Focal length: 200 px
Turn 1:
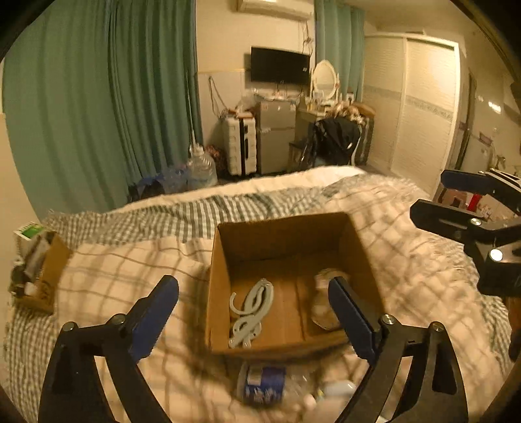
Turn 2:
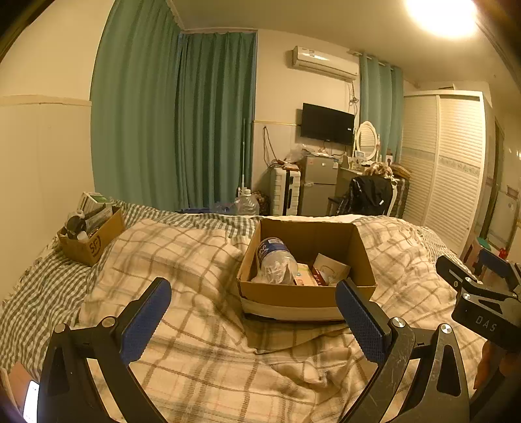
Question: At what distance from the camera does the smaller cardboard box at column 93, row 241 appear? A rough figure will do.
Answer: approx. 43 centimeters

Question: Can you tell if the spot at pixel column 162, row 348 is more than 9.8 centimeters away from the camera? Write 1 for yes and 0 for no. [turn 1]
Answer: 1

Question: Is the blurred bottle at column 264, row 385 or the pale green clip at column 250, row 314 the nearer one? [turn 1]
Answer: the blurred bottle

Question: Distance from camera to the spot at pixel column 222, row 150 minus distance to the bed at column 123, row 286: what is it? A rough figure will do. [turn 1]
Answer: approx. 174 centimeters

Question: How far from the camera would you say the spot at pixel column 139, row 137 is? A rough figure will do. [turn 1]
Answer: approx. 181 centimeters

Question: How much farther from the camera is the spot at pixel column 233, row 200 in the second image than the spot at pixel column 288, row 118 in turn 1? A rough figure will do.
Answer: 66 centimeters

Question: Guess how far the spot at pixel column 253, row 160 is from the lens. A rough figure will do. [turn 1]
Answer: approx. 196 centimeters

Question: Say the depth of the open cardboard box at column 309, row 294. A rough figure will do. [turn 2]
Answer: approx. 27 centimeters

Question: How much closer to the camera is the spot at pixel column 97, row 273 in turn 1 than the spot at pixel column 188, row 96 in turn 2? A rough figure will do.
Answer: 171 centimeters

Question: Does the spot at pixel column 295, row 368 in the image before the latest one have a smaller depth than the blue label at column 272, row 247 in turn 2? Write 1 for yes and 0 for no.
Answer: 1

